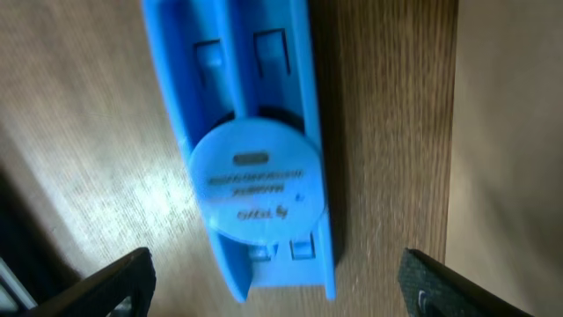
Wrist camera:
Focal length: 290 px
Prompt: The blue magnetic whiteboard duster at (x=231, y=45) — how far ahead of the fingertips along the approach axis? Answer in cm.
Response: It's 2.6 cm.

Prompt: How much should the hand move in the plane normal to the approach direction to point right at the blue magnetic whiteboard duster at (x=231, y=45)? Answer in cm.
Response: Approximately 1.5 cm to the left and 6.6 cm up.

